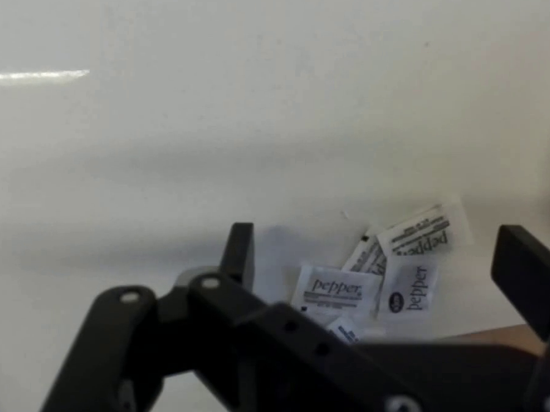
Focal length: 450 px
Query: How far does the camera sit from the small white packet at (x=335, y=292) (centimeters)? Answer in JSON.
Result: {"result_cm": 20.2}
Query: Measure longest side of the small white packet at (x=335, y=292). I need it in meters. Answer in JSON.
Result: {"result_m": 0.038}
